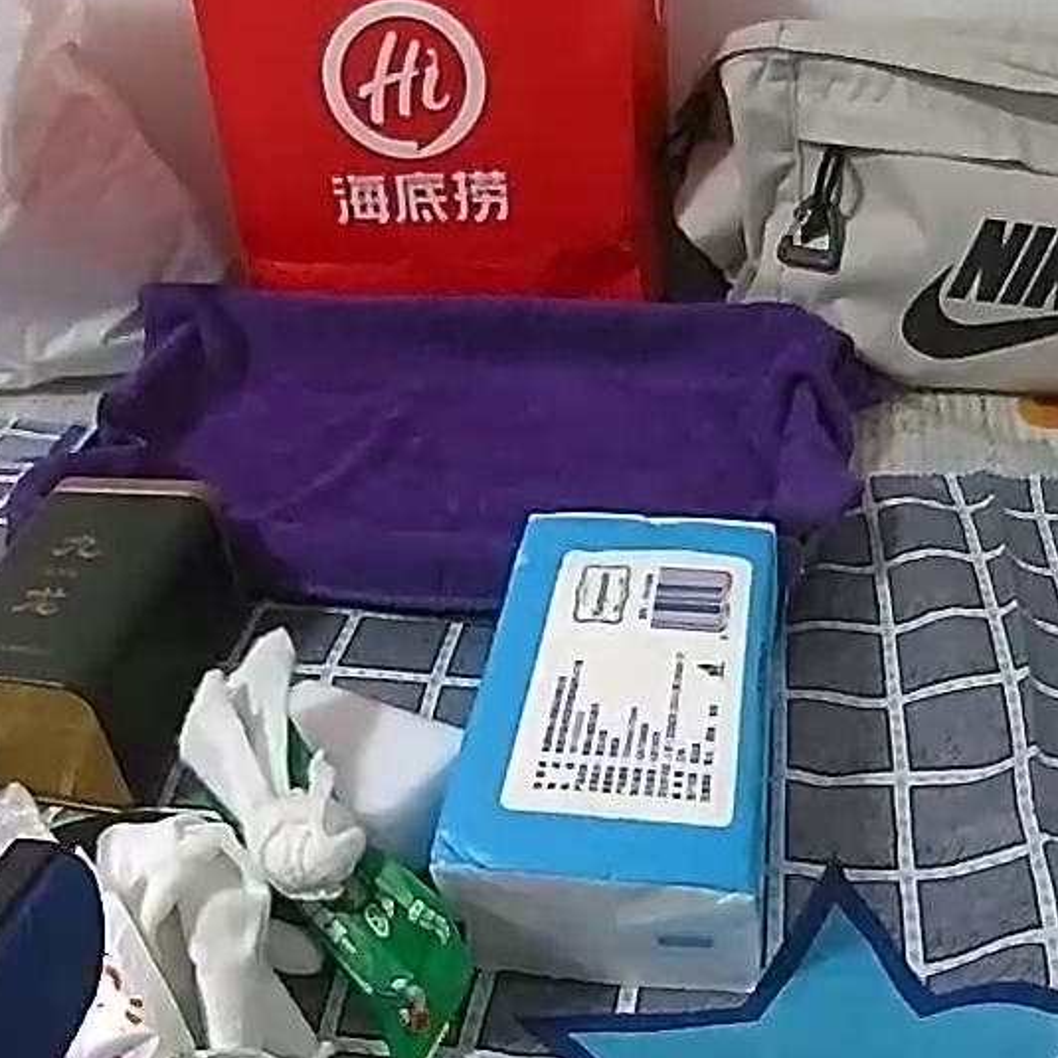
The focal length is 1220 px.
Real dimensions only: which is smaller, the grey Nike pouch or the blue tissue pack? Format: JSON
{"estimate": "blue tissue pack"}
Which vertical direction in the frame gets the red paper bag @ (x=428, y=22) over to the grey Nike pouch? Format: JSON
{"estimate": "down"}
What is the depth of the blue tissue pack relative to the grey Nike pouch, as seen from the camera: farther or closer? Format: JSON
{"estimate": "closer"}
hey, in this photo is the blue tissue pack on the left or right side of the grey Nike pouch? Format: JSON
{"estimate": "left"}
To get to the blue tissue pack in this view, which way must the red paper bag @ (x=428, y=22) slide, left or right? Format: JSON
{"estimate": "right"}
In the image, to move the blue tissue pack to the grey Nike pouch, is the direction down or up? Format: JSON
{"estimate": "up"}
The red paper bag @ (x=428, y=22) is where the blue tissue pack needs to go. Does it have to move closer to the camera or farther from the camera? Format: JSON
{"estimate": "farther"}
